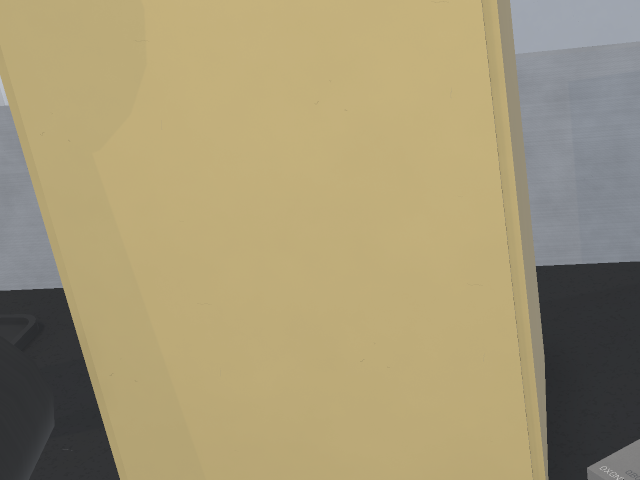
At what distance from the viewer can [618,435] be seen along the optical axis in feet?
2.336

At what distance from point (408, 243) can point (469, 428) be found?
0.124 meters

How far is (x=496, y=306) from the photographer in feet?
1.936

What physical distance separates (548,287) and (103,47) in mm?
489

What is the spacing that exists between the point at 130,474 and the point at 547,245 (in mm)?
737

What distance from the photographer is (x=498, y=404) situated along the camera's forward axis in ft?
2.024

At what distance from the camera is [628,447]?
1.897 feet

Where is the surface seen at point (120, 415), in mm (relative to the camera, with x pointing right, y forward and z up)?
(-124, 667, -109)

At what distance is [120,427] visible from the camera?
671mm

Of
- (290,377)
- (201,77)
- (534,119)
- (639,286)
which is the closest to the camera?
(201,77)

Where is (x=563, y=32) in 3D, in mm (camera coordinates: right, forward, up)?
(748, 3286, 637)

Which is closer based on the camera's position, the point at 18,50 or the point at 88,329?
the point at 18,50

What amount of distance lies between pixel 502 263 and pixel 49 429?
286 millimetres

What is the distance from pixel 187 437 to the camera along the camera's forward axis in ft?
2.184

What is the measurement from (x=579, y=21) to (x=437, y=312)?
112.41 inches

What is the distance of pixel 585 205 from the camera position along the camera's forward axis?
1.258 metres

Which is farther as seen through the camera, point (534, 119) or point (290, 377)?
point (534, 119)

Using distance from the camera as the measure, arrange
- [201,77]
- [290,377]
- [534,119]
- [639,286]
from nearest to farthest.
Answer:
[201,77]
[290,377]
[639,286]
[534,119]

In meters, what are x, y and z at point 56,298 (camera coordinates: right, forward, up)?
(-0.263, 1.067, -0.058)

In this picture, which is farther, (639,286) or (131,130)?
(639,286)

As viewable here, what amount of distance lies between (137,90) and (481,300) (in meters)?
0.219

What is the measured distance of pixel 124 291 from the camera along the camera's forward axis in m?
0.628

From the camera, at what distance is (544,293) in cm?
90.7
